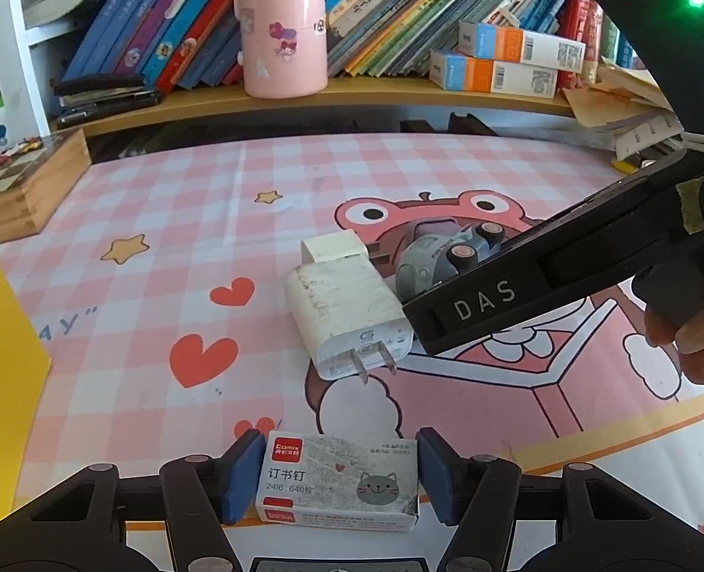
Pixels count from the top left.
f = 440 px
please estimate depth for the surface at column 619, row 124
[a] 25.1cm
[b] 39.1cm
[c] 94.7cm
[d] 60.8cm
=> b
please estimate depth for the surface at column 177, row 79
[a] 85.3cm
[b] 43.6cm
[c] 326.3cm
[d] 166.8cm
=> b
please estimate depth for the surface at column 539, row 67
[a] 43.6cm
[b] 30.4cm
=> a
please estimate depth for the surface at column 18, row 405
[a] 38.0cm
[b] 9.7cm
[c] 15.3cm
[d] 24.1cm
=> c
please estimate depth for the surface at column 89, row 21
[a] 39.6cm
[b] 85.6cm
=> a
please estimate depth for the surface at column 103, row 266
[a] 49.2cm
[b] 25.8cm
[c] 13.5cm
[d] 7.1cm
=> b
